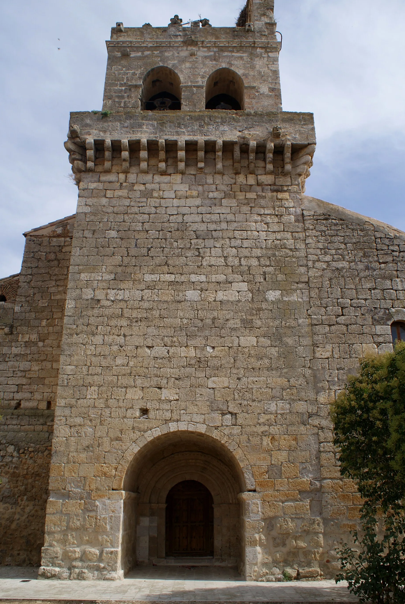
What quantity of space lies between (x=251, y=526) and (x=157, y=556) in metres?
2.98

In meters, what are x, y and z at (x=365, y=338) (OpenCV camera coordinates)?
(3.03, 0.68, 9.07)

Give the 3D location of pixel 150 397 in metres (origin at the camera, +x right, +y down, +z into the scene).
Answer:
(-0.92, 1.68, 8.53)

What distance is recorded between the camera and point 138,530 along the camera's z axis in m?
9.89

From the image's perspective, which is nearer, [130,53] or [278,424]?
[278,424]

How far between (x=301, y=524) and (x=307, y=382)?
91.6 inches

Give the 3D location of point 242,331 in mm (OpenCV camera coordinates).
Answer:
(742, 533, 8923)

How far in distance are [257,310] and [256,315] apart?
0.34 feet

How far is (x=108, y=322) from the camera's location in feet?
29.3

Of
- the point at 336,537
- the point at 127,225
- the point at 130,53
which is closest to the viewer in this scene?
the point at 336,537

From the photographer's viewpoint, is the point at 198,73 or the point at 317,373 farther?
the point at 198,73

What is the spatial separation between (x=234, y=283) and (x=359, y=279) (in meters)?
2.47

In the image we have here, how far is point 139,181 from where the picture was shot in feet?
32.7

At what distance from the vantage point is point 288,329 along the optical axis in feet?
29.5

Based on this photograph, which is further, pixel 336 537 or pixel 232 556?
pixel 232 556

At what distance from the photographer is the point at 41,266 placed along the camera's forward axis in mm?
11011

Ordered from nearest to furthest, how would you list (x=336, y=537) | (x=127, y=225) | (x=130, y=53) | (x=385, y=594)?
1. (x=385, y=594)
2. (x=336, y=537)
3. (x=127, y=225)
4. (x=130, y=53)

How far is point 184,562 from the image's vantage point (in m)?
10.00

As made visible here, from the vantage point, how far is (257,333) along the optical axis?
29.3 feet

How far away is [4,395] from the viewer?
1008 centimetres

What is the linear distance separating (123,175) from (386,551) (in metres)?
8.46

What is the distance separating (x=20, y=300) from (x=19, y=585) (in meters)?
5.57

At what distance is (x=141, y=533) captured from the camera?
9893mm
